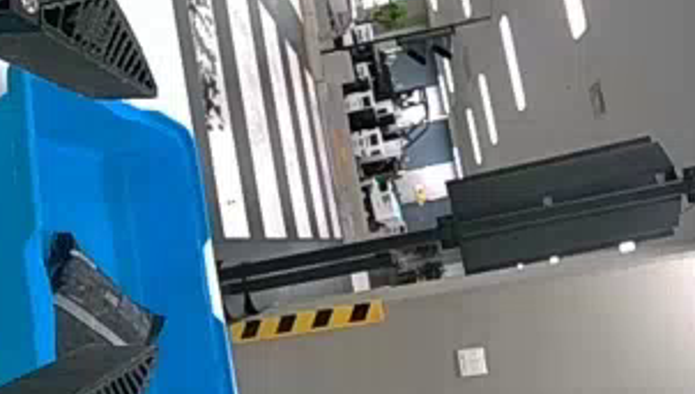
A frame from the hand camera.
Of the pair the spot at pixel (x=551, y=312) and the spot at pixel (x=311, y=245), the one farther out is the spot at pixel (x=311, y=245).
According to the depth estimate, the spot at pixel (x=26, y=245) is 0.29 meters from the camera.
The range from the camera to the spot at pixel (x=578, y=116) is 4.81 meters.
